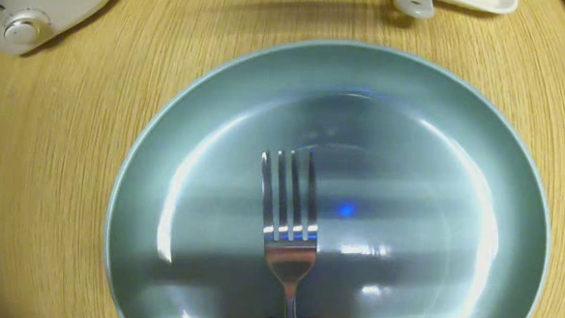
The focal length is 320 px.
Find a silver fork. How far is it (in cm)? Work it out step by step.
Position in the image: (290, 235)
Endpoints: (265, 257), (315, 255)
Apparent size = sqrt((315 - 265)^2 + (257 - 255)^2) = 50 px
Real size: about 2.4 cm
Depth = focal length * real size / apparent size = 320 * 2.4 / 50 = 15.4 cm
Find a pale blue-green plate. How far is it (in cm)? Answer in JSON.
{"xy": [424, 281], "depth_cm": 14.7}
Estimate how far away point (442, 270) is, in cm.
14.6
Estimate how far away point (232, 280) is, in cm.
15.2
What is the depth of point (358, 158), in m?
0.150
